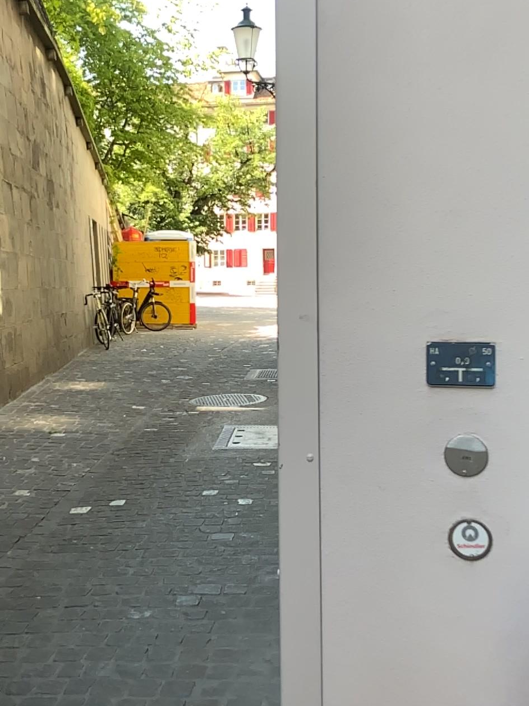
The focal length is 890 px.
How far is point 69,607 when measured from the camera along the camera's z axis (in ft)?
10.9

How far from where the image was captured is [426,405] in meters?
1.52

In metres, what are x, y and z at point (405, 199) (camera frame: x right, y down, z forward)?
(0.24, -0.26, 1.49)

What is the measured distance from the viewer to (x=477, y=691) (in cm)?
154

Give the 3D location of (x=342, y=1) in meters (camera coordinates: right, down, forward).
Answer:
(0.13, -0.59, 1.49)

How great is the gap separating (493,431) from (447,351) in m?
0.15

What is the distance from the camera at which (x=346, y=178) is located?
151 cm

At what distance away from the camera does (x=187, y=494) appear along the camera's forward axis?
190 inches

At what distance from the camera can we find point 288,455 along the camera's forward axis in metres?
1.58

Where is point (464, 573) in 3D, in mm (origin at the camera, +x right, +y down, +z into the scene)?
(335, 370, 1523)

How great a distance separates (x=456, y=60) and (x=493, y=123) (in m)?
0.12

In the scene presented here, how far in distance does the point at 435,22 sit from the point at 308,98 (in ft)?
0.78

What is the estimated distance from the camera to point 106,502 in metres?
4.70

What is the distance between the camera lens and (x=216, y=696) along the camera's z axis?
2.62 m

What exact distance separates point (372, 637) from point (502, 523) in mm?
302

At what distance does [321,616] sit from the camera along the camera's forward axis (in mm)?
1583

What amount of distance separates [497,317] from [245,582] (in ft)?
7.53
